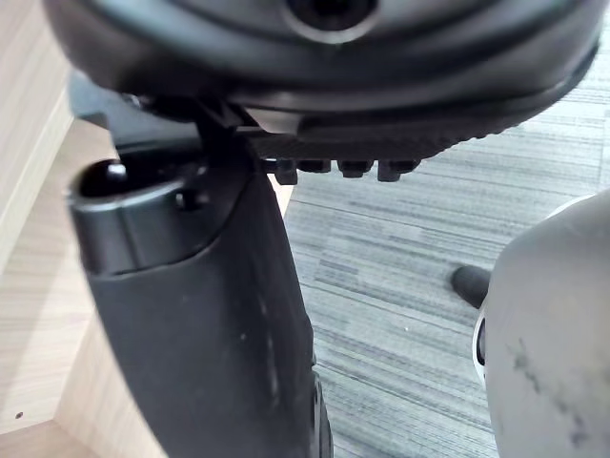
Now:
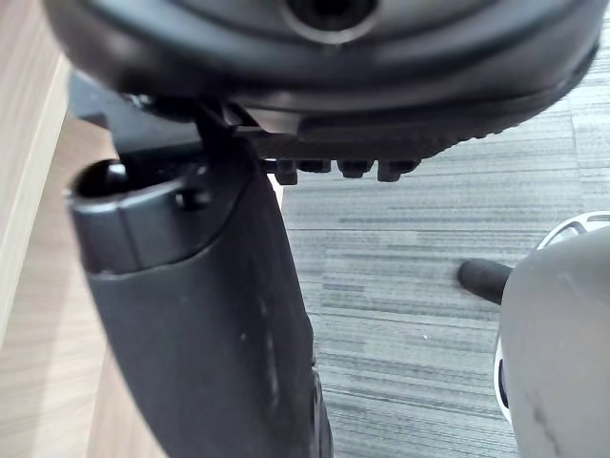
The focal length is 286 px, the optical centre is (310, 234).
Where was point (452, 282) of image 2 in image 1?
[444, 284]
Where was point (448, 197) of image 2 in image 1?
[460, 201]
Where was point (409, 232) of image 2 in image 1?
[413, 227]
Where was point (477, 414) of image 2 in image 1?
[440, 412]
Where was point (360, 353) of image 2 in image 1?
[342, 331]
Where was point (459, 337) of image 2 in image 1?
[439, 336]
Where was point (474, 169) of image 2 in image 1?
[492, 179]
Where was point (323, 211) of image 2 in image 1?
[336, 191]
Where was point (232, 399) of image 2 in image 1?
on the gripper
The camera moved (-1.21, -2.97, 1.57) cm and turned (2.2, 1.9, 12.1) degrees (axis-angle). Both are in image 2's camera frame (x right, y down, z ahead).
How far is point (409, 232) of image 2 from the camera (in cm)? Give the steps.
Same point in image 1: (413, 227)
Lens distortion: small
Without the rotation = (413, 227) rotated by (-2.2, -1.9, -12.1) degrees = (400, 218)
Parallax in y = 218 - 232 = -14 px
Pixels from centre = 218 - 234 = -16 px
Depth = (focal length × move down - pixels from centre × move ahead) / parallax = (286 × (-2.97) - (-16) × 1.57) / (-14) = (-849.42 - (-25.12)) / (-14) = -824.3 / (-14) = 58.9 cm
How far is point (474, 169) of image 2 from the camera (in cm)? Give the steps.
Same point in image 1: (492, 179)
Lens distortion: small
Without the rotation = (492, 179) rotated by (-2.2, -1.9, -12.1) degrees = (464, 156)
Parallax in y = 156 - 169 = -13 px
Pixels from centre = 156 - 234 = -78 px
Depth = (focal length × move down - pixels from centre × move ahead) / parallax = (286 × (-2.97) - (-78) × 1.57) / (-13) = (-849.42 - (-122.46)) / (-13) = -726.96 / (-13) = 55.9 cm
